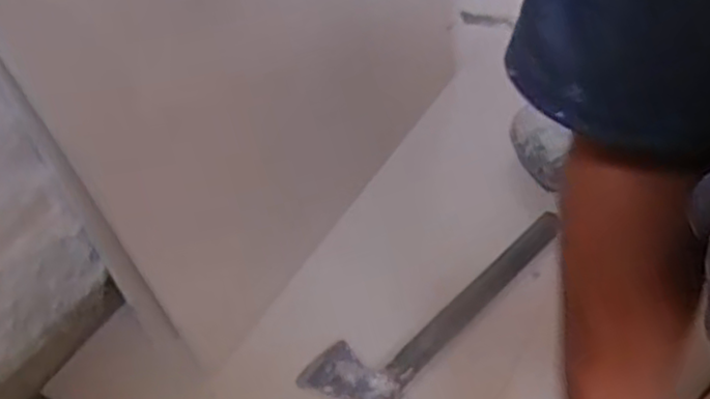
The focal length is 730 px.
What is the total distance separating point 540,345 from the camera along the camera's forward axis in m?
0.590

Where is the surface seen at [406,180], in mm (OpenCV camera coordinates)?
(55, -18, 778)

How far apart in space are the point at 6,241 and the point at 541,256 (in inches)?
17.70

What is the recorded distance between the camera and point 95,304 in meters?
0.636

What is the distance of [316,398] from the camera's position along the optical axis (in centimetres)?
57.8

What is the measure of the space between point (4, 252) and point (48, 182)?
0.060 metres

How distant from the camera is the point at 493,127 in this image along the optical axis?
32.99 inches

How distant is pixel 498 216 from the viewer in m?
0.759

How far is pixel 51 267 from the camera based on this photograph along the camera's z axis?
577mm

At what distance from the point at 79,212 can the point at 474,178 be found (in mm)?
406

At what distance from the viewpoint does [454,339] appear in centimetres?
59.6

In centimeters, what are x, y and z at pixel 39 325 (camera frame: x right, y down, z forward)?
(-25.2, 10.2, 57.5)

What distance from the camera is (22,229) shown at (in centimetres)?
52.9

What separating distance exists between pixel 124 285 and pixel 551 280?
370mm

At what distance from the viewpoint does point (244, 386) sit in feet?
1.999

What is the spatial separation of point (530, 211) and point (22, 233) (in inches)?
18.98

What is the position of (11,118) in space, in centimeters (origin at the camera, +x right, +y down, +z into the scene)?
(-23.7, -5.4, 50.7)
